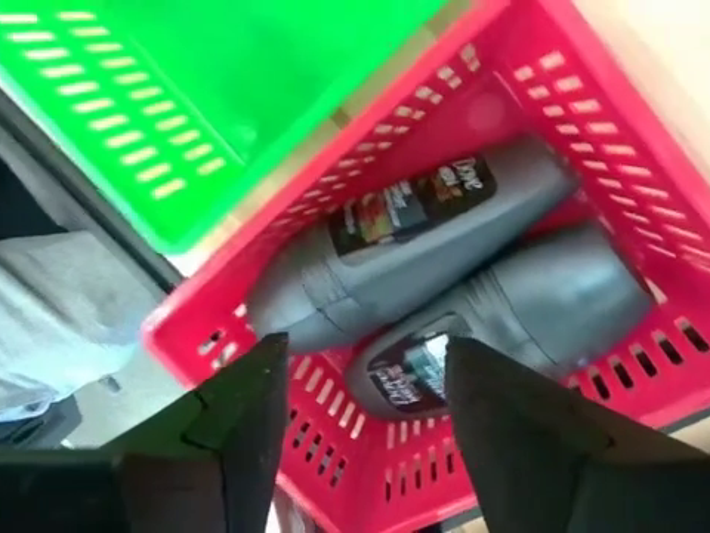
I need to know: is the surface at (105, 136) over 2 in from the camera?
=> Yes.
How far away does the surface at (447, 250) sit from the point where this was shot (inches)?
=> Roughly 5.6 in.
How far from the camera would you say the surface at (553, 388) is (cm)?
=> Roughly 7.9 cm.
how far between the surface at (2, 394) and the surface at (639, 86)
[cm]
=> Roughly 68.2 cm.
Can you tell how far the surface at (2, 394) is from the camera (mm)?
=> Roughly 548 mm.
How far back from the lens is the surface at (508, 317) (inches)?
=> Roughly 5.7 in.
